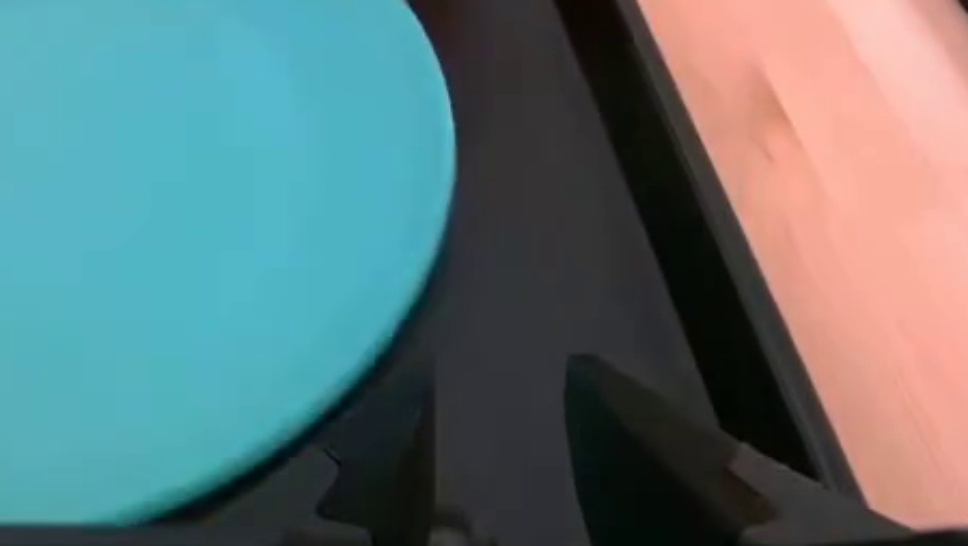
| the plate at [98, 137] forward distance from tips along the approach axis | 0.139 meters |
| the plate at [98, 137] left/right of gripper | left |
